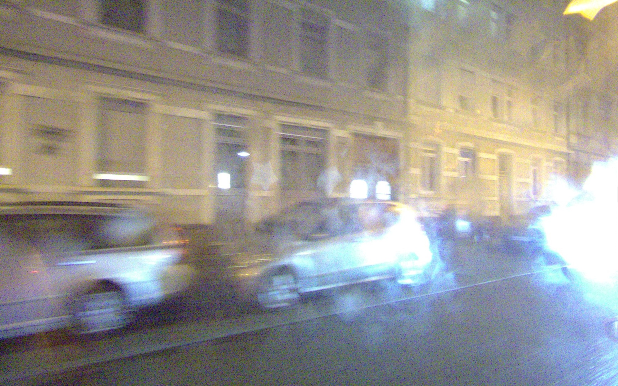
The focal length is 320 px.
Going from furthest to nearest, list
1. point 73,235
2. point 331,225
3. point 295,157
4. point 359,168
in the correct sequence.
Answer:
1. point 359,168
2. point 295,157
3. point 331,225
4. point 73,235

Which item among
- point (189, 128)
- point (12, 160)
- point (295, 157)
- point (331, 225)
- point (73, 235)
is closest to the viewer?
point (73, 235)

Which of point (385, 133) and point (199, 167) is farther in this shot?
point (385, 133)

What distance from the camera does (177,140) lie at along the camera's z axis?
26.5ft

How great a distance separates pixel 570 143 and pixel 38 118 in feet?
80.5

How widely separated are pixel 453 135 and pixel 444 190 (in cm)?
237

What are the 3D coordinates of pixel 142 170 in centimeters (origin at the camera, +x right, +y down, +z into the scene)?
(-416, -60, 779)

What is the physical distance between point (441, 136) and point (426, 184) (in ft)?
6.73

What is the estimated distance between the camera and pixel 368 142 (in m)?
11.5

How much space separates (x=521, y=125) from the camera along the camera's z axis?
16.5 metres

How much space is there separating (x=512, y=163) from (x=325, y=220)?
46.7ft

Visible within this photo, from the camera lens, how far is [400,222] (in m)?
5.79

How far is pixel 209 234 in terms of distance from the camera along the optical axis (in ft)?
27.7

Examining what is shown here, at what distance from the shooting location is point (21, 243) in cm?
327

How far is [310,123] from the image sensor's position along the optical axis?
396 inches

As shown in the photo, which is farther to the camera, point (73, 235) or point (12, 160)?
point (12, 160)

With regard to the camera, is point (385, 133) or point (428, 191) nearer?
point (385, 133)

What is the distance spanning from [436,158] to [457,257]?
5953 millimetres

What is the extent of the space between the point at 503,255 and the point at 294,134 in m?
6.88

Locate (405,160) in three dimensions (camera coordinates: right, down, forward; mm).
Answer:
(3603, -1269, 12084)

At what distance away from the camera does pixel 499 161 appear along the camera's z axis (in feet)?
53.6

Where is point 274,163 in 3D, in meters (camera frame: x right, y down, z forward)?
(-1.09, -0.89, 9.41)

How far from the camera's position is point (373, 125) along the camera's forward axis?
11250mm
